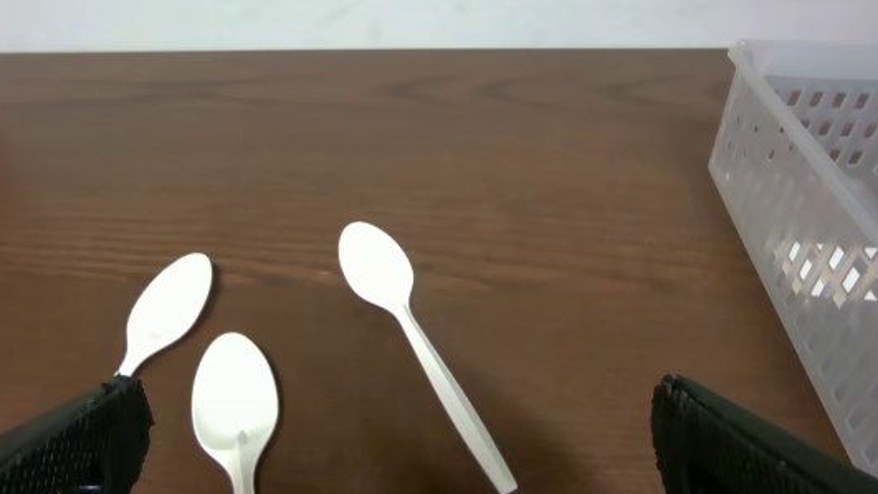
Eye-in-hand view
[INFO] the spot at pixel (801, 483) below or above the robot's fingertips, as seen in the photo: below
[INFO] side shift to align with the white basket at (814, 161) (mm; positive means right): 192
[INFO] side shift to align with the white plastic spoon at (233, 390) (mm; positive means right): -73
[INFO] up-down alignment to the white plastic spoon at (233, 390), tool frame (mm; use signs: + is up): -106
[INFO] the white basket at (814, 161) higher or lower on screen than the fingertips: higher
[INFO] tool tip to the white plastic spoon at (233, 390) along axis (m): 0.11
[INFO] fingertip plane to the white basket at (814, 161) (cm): 16
